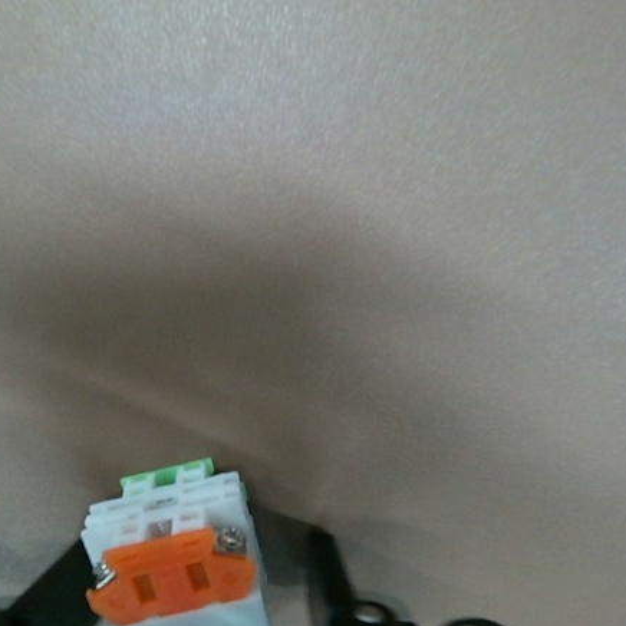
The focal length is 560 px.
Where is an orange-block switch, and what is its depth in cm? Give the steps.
Location: (168, 575)
Opposite edges: (88, 593), (251, 557)
Size in pixels = √((251 - 88)² + (593 - 557)²) = 167 px
Actual size ≈ 3.7 cm
Distance from the camera = focal length · actual size / size in pixels = 560 · 3.7 / 167 = 12.4 cm
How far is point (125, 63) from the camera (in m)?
0.112
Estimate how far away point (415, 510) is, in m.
0.153
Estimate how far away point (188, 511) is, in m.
0.131
